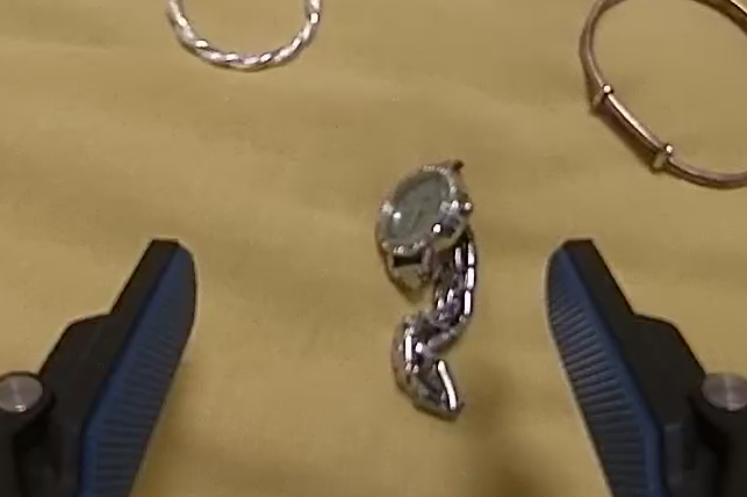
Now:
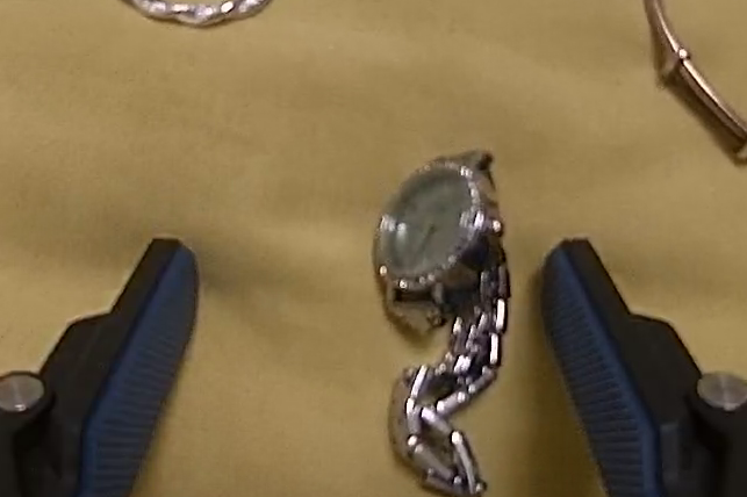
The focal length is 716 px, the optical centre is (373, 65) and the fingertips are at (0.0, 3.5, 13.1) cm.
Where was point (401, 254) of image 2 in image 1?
[397, 231]
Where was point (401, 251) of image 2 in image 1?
[397, 229]
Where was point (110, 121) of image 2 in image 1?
[181, 136]
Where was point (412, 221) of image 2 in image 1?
[406, 208]
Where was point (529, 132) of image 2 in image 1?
[487, 147]
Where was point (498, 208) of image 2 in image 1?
[469, 198]
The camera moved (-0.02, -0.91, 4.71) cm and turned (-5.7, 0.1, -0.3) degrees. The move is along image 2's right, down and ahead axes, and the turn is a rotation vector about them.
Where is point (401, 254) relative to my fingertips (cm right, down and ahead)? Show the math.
Match in image 1: (397, 231)
Lens distortion: small
Without the rotation = (397, 231) rotated by (5.7, -0.1, 0.3) degrees = (395, 158)
Parallax in y = 158 - 254 = -96 px
Pixels from centre = 158 - 65 = 93 px
Depth = (focal length × move down - pixels from centre × move ahead) / parallax = (716 × (-0.91) - 93 × 4.71) / (-96) = (-651.56 - 438.03) / (-96) = -1089.59 / (-96) = 11.3 cm
Right of the camera = (x - centre x) × depth / focal length = (401 - 373) × 11.3 / 716 = 0.4 cm
Down from the camera = (y - centre y) × depth / focal length = (254 - 65) × 11.3 / 716 = 3.0 cm
From the fingertips = (right, down, depth) - fingertips = (0.4, 3.0, 11.3) - (0.0, 3.5, 13.1) = (0.4, -0.5, -1.8) cm
Would the fingertips close on that exact spot? yes
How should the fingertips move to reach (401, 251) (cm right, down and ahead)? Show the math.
Match in image 1: (397, 229)
Lens distortion: small
Without the rotation = (397, 229) rotated by (5.7, -0.1, 0.3) degrees = (395, 156)
Parallax in y = 156 - 251 = -95 px
Pixels from centre = 156 - 65 = 91 px
Depth = (focal length × move down - pixels from centre × move ahead) / parallax = (716 × (-0.91) - 91 × 4.71) / (-95) = (-651.56 - 428.61) / (-95) = -1080.17 / (-95) = 11.4 cm
Right of the camera = (x - centre x) × depth / focal length = (401 - 373) × 11.4 / 716 = 0.4 cm
Down from the camera = (y - centre y) × depth / focal length = (251 - 65) × 11.4 / 716 = 3.0 cm
From the fingertips = (right, down, depth) - fingertips = (0.4, 3.0, 11.4) - (0.0, 3.5, 13.1) = (0.4, -0.5, -1.7) cm
Would the fingertips close on that exact spot? yes
